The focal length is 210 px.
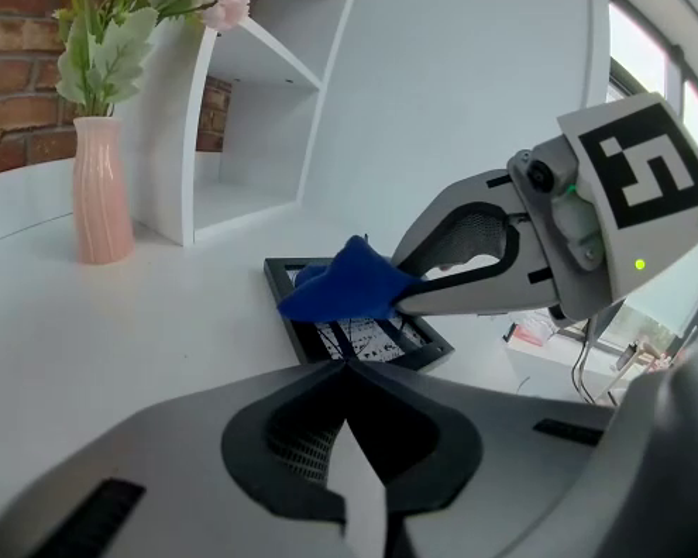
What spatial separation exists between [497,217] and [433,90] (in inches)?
25.45

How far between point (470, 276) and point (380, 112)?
665mm

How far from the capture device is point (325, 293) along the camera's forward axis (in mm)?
130

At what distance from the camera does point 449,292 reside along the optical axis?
0.124 meters

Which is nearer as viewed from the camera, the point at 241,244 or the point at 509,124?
the point at 241,244

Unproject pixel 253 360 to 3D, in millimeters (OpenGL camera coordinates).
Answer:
(-58, -51, -122)

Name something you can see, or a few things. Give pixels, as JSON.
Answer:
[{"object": "worktop", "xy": [58, 326]}]

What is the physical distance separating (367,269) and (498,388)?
151 mm

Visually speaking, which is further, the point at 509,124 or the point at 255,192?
the point at 509,124

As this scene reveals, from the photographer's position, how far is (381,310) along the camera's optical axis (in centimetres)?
14.3

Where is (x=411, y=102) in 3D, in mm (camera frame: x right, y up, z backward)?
(194, 528, -503)

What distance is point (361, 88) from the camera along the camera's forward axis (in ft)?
1.689

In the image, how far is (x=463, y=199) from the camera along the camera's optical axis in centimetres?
12.7

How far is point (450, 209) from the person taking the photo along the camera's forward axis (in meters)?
0.132

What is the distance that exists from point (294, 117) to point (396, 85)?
40.8 centimetres

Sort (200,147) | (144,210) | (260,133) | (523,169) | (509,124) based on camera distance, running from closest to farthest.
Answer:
(523,169)
(144,210)
(260,133)
(200,147)
(509,124)

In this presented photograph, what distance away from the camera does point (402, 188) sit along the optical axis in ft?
2.083

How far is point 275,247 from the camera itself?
252 mm
